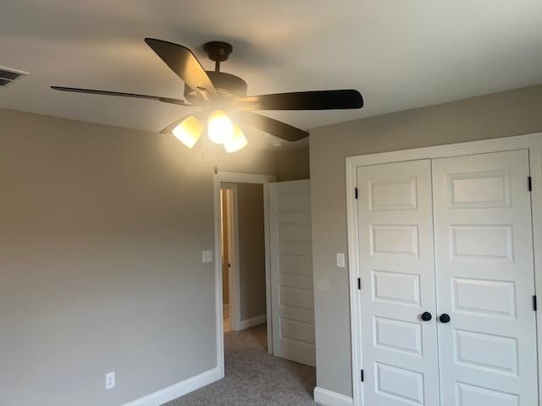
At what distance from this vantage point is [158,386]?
10.4 ft

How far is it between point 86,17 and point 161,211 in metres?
2.03

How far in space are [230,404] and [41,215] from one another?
211cm

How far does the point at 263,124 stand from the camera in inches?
73.7

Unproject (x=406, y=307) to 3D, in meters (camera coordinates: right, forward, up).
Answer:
(0.98, 2.73, -0.76)

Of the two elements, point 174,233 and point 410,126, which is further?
point 174,233

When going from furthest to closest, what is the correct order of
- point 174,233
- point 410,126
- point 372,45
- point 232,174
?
point 232,174, point 174,233, point 410,126, point 372,45

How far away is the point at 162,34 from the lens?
152 centimetres

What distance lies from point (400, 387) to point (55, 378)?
2.46m

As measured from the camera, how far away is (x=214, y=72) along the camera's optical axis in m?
1.56

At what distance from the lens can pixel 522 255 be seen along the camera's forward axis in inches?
89.7

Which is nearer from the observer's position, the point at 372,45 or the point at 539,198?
the point at 372,45

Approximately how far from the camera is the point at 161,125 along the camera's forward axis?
3010 mm

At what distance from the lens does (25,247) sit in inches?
98.0

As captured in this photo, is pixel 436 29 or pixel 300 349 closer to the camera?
pixel 436 29

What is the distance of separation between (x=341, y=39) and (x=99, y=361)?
275 centimetres

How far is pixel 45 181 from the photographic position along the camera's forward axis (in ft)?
8.51

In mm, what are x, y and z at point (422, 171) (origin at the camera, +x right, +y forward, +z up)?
(1070, 2650, 225)

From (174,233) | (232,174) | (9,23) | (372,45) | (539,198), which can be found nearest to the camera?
(9,23)

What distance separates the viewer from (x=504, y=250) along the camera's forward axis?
2336 mm

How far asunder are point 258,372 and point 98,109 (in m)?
2.84

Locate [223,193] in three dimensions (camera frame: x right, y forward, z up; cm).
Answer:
(-73, 584, 15)

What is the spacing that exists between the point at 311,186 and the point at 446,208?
110 cm
